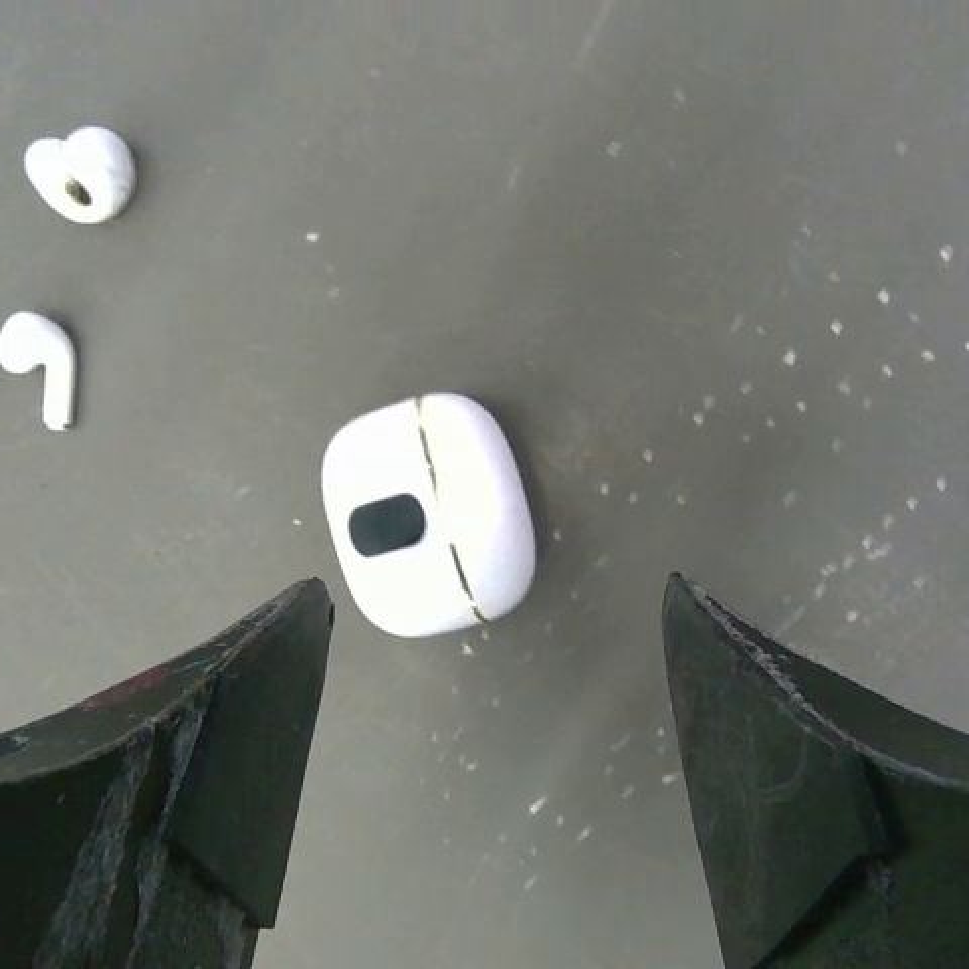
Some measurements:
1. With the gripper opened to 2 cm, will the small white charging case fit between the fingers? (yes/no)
No.
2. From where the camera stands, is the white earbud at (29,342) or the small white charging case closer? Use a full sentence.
Looking at the white earbud at (29,342) and the small white charging case, the camera sits closer to the small white charging case.
